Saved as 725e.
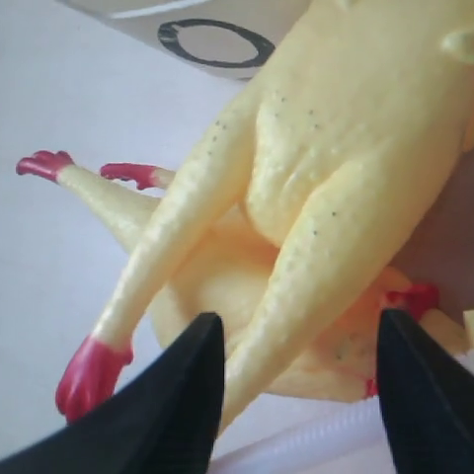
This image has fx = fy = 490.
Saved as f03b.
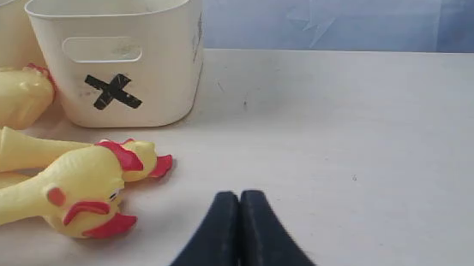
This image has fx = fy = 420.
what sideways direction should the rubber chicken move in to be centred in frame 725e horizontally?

Left

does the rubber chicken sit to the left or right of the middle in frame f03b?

Left

